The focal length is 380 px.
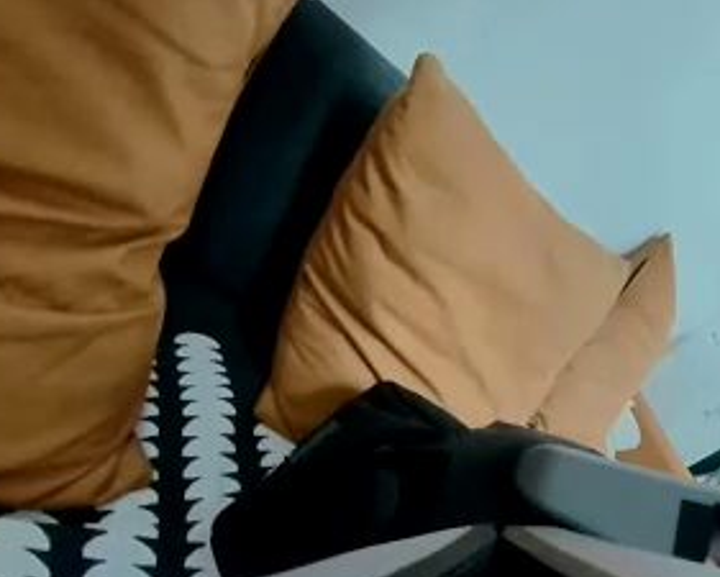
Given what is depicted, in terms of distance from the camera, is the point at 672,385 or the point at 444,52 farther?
the point at 672,385

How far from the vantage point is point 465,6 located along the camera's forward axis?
371mm

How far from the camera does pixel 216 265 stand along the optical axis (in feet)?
1.407

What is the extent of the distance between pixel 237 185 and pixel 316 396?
21.3cm

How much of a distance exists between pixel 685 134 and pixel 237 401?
792 mm

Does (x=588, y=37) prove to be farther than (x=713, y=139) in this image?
No

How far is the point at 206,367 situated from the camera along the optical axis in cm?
38.2

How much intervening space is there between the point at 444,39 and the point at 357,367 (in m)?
0.364

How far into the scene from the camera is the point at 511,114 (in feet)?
1.545

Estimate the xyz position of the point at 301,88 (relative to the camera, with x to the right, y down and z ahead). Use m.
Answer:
(-0.060, -0.181, 0.354)

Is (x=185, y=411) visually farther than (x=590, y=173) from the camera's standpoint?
No

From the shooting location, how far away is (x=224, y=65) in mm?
259

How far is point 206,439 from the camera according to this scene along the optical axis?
32.4 cm

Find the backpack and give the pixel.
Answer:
[352, 475]

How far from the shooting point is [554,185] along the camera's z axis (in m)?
0.570

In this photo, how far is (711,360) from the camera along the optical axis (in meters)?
1.059

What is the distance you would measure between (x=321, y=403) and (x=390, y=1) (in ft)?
1.333

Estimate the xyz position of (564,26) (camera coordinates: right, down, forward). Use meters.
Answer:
(0.220, -0.330, 0.387)
